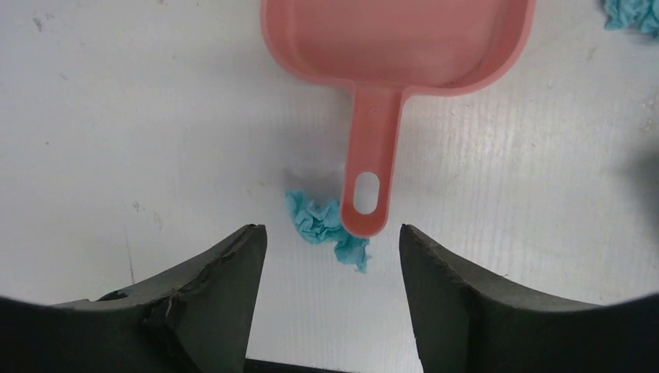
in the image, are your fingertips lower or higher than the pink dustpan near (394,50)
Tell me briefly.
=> In the image, the fingertips appear lower than the pink dustpan near (394,50).
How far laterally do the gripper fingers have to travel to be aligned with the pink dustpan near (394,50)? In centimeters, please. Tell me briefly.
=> 3.5 cm to the right.
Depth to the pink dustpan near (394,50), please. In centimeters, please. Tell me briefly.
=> Close to 20.2 cm.
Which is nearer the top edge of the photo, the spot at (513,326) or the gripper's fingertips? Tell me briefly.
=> The gripper's fingertips are closer to the top edge than the spot at (513,326).
